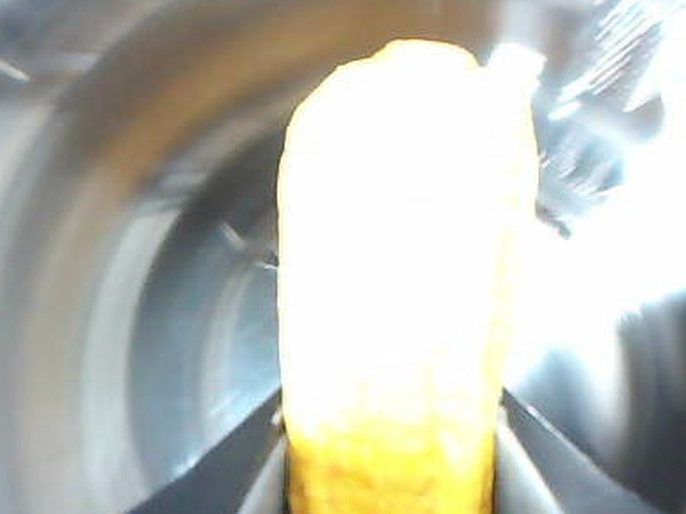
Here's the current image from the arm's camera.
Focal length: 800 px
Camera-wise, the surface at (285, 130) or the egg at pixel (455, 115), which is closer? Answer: not in view
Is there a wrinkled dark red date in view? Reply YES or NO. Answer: NO
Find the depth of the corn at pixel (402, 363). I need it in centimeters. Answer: 10.2
